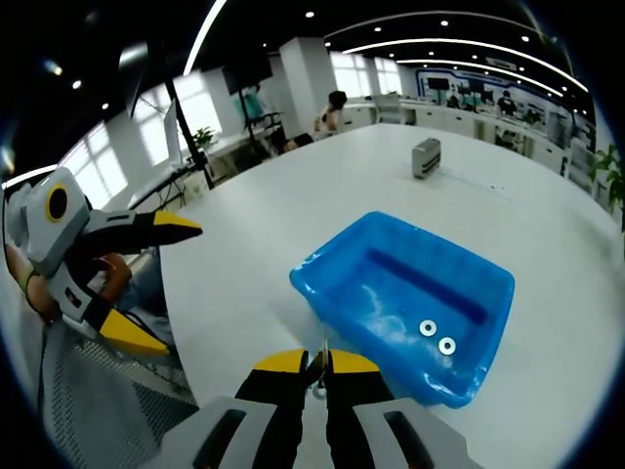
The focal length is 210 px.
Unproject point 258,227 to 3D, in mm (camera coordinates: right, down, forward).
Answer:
(-98, -41, 345)

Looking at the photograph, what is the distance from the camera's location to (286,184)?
0.464m

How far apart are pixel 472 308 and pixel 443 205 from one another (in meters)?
0.199

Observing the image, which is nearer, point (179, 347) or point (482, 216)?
point (179, 347)

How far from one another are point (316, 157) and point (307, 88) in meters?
3.503

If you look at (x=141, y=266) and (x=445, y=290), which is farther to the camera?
(x=141, y=266)

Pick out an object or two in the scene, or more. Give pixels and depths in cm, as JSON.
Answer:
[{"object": "blue container", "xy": [376, 248], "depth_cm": 23.0}]

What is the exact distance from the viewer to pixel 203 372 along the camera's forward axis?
163mm

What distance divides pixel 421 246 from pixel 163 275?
40.4cm

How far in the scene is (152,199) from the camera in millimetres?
2865

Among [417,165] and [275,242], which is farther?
[417,165]

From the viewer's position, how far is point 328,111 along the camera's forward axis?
1.740 m

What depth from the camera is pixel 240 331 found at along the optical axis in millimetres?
197

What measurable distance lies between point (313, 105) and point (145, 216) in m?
3.928

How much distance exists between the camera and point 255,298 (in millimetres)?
228

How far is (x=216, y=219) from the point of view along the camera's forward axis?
0.412 metres

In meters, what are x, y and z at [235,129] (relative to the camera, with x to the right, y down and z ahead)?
(-1.623, -2.496, 3.482)

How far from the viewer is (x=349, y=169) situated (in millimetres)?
463
